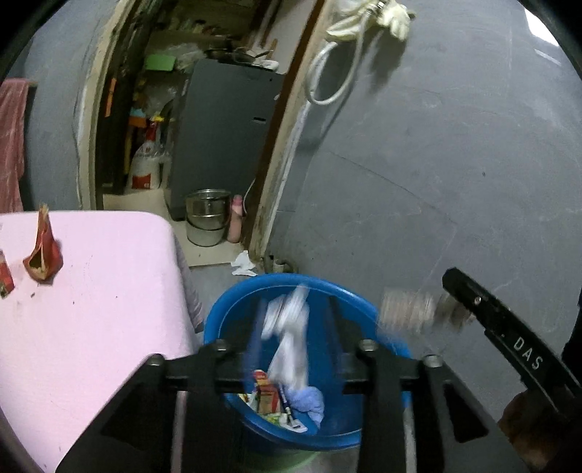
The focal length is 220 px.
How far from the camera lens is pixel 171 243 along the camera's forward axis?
0.720 feet

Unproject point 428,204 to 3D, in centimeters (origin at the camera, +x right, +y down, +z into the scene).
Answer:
(34.7, -10.5, 48.6)

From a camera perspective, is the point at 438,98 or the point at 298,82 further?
the point at 298,82

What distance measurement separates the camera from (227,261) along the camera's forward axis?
974 millimetres

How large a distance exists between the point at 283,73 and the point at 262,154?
64.1cm

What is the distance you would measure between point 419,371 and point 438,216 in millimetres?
522

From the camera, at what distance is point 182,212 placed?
1079 millimetres

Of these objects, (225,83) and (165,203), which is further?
(165,203)

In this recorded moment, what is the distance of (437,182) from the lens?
0.456 metres

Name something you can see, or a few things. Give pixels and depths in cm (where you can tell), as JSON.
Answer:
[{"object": "blurred white plastic wrapper", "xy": [287, 327]}, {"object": "round blue plastic bin", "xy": [232, 309], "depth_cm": 27.4}]

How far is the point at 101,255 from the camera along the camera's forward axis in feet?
0.523

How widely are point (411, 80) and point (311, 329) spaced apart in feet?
2.322

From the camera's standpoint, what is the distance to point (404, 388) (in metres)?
0.065

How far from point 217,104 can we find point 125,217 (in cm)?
89.6

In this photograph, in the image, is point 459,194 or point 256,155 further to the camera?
point 256,155

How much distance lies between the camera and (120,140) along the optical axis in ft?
3.167

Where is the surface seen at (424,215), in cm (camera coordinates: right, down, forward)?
(33.9, -7.6, 49.8)

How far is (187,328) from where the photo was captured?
0.149 metres
